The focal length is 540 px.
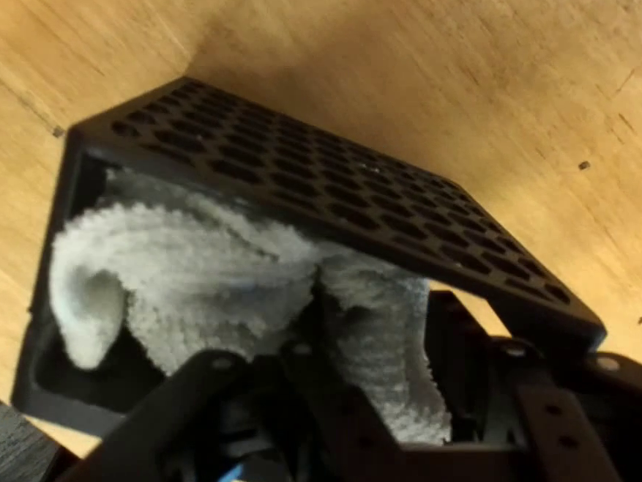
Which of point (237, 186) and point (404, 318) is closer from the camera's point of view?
point (237, 186)

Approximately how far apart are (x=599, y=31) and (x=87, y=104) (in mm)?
223

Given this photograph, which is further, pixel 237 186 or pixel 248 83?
pixel 248 83

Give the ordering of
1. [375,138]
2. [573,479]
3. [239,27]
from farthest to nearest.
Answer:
[375,138] → [239,27] → [573,479]

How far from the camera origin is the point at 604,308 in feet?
0.941

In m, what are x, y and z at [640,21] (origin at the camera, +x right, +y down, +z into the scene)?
(0.132, -0.091, 0.236)

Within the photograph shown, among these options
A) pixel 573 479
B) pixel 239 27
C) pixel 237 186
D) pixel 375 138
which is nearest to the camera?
pixel 573 479

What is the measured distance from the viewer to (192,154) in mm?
128

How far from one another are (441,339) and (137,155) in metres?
0.101

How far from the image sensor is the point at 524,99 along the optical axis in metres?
0.245

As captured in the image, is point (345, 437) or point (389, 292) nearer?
point (345, 437)

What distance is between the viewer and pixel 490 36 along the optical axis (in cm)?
23.5

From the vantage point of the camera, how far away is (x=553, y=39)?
0.777ft

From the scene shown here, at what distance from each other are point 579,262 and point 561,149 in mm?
60

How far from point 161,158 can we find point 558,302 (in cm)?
10.1

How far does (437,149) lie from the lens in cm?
25.2

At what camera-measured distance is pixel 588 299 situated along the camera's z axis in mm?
285

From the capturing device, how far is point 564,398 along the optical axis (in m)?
0.103

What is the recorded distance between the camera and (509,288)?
0.132 meters

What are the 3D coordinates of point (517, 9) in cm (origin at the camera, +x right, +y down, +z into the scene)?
(8.1, -9.6, 23.1)

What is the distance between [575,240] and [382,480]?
0.228 m

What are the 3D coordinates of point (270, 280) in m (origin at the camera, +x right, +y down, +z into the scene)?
(-0.013, 0.010, 0.137)

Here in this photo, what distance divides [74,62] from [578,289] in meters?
0.265
